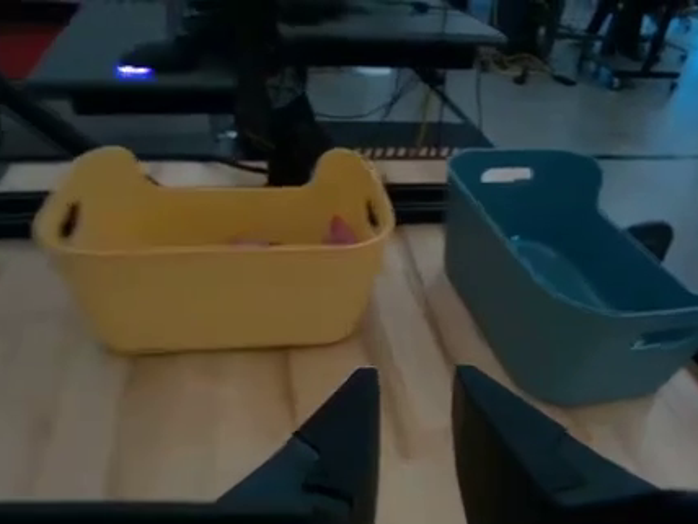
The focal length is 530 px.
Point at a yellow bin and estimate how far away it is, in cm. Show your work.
Position in the image: (178, 291)
Opposite edges: (44, 249), (382, 249)
Size in the image = 382 − 44 = 338 px
Physical size ≈ 24.8 cm
Distance = focal length × physical size ÷ size in the image = 530 × 24.8 ÷ 338 = 38.9 cm
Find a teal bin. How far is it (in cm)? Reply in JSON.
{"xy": [596, 325], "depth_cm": 37.6}
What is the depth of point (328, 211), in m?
0.569
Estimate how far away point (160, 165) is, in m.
0.736
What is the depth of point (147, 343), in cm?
45.2
